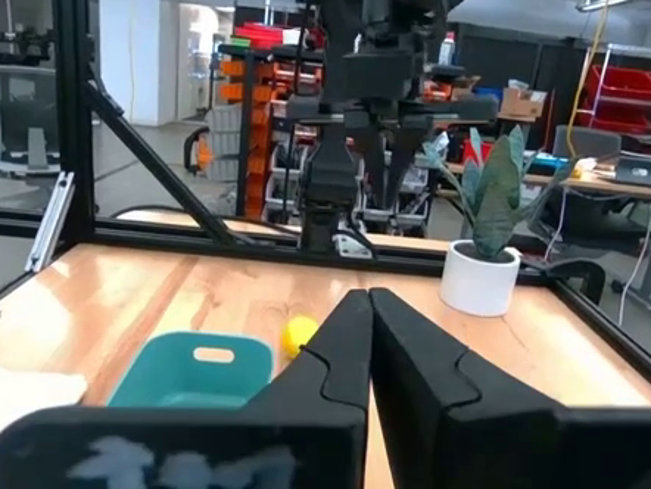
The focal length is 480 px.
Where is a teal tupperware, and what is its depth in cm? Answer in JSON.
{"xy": [168, 380], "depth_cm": 38.8}
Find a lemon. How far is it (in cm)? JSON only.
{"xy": [299, 326], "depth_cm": 47.1}
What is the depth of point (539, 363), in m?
0.52
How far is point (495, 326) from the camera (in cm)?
59.6
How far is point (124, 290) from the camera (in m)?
0.58
